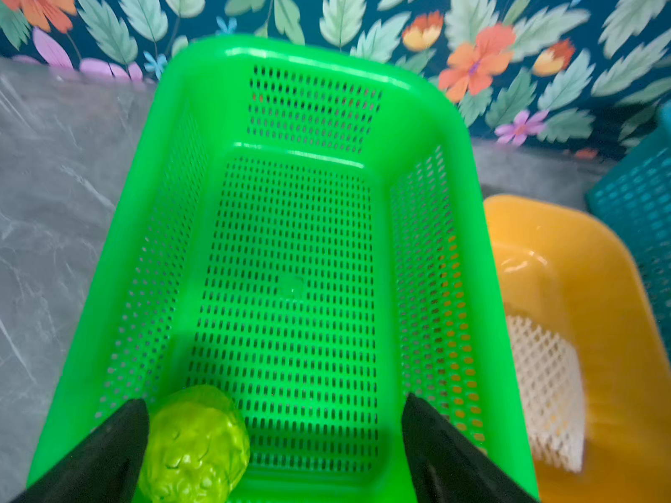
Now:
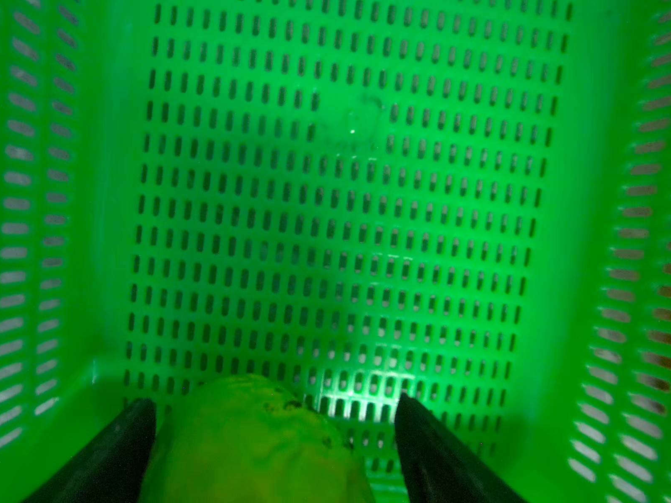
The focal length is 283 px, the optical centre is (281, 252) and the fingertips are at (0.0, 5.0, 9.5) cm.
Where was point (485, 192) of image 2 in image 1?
[350, 314]
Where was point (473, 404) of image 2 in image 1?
[361, 422]
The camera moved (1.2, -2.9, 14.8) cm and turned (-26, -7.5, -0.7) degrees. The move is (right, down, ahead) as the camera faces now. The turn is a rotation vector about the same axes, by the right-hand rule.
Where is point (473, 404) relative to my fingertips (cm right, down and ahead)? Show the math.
In image 1: (361, 422)
Lens distortion: small, but non-square pixels can throw off triangulation
Depth ≈ 12.5 cm
Right of the camera ≈ 8.6 cm
Down from the camera ≈ 6.3 cm
From the fingertips = (right, down, depth) − fingertips = (8.6, 6.3, 12.5) − (0.0, 5.0, 9.5) = (8.6, 1.3, 3.0) cm
Is that point where the fingertips would close? no
